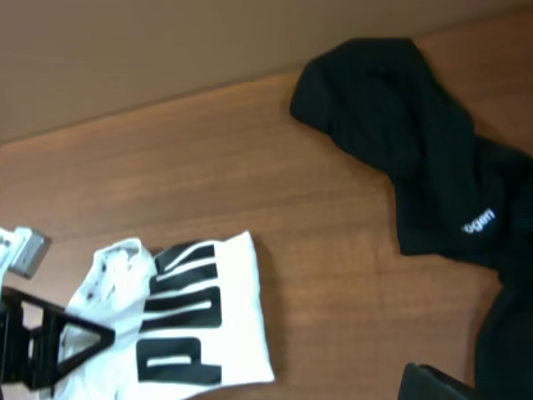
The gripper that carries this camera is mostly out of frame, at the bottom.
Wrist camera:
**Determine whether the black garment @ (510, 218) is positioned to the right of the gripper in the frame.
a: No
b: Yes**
b

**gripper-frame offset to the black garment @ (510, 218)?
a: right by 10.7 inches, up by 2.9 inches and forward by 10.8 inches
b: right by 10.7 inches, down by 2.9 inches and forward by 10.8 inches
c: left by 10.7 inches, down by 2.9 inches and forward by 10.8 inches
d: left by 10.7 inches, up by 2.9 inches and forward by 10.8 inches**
b

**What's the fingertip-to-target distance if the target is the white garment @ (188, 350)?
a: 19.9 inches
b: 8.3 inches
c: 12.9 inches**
c

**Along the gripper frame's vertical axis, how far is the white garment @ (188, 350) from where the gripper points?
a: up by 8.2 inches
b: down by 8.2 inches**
b

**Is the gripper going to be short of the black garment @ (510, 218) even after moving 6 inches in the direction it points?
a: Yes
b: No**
a

